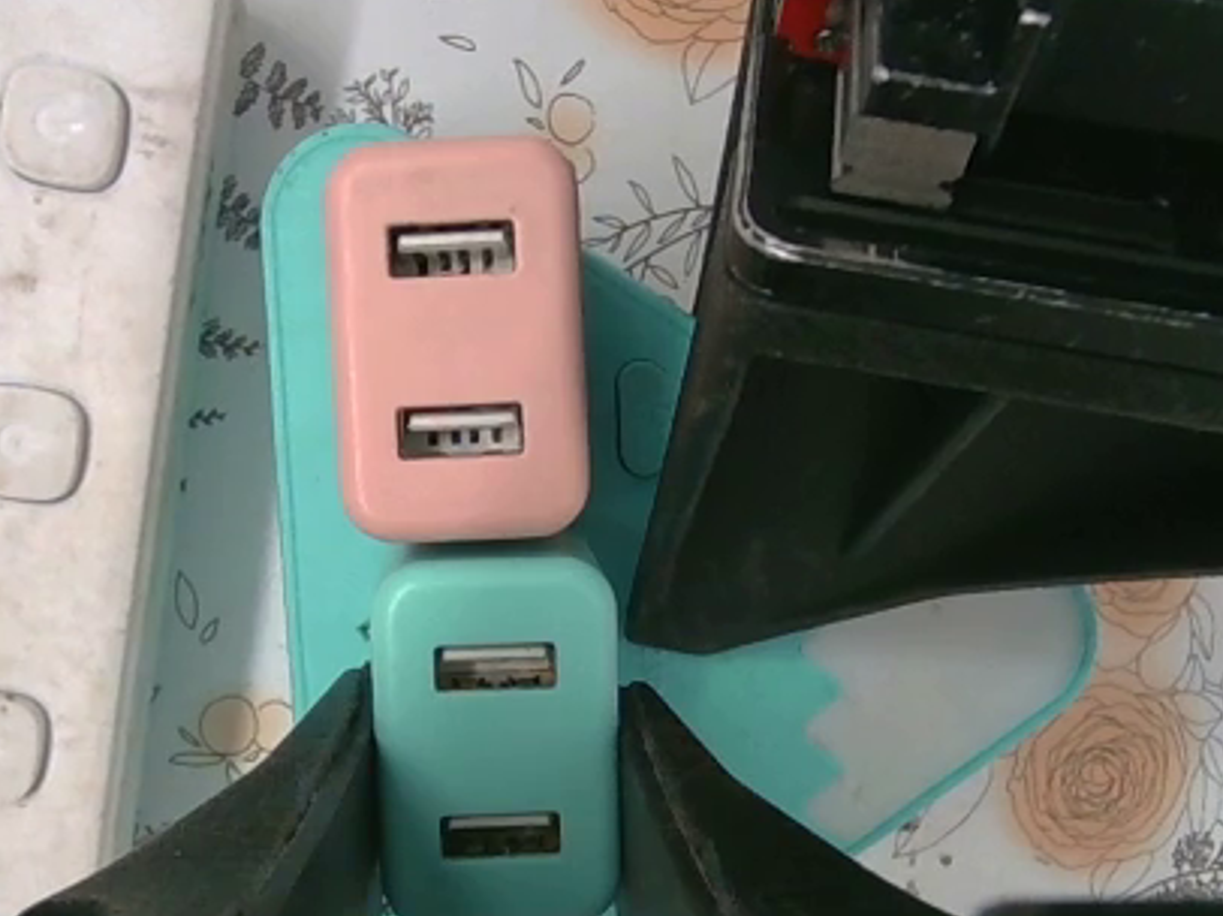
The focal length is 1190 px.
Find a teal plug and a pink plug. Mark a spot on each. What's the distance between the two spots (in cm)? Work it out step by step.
Teal plug: pixel (498, 815), depth ≈ 12.3 cm
Pink plug: pixel (453, 332), depth ≈ 11.6 cm
Difference in the image plane ≈ 4.9 cm
Depth difference = 12.3 - 11.6 = 0.7 cm
Distance = √(difference in the image plane² + depth difference²) = √(4.9² + 0.7²) = 4.9 cm
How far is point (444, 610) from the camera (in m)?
0.120
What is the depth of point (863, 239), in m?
0.089
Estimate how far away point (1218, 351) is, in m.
0.088
